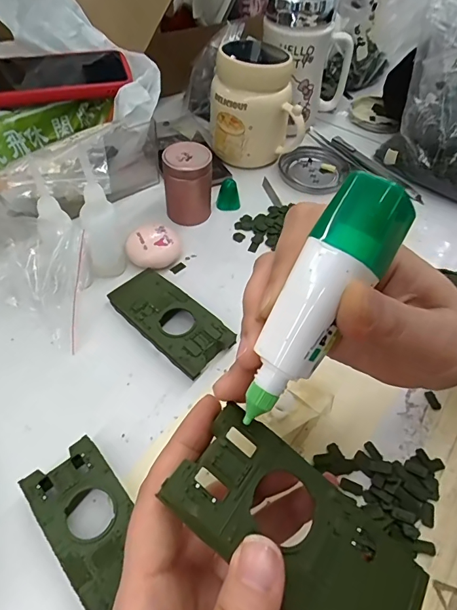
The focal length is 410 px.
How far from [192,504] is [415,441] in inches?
7.87

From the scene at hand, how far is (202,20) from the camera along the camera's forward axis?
20.83 inches

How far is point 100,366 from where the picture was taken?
30.9cm

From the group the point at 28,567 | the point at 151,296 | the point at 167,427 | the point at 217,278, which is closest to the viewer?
the point at 28,567

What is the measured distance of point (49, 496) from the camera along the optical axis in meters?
0.236

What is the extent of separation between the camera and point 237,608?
0.129 meters

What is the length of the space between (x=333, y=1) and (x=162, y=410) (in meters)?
0.429

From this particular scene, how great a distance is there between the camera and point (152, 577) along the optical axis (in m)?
0.145

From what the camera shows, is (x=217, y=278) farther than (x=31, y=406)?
Yes

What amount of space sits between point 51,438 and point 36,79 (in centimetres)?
38.3

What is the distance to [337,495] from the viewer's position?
0.537ft

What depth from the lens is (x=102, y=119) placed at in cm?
42.1

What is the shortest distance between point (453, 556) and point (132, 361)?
0.793 ft

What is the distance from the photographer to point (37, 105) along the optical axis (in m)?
0.392

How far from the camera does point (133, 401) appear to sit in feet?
0.968

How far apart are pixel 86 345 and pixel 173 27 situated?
0.439m

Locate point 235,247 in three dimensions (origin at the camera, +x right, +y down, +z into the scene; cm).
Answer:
(0.7, -5.5, 39.2)

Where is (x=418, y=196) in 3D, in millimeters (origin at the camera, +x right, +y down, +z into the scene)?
(207, -118, 449)

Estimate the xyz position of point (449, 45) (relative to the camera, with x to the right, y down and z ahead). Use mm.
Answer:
(226, -265, 421)

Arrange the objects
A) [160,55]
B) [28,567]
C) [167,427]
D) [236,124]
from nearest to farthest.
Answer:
[28,567]
[167,427]
[236,124]
[160,55]

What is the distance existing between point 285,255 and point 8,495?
22.2cm

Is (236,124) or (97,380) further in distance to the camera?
(236,124)
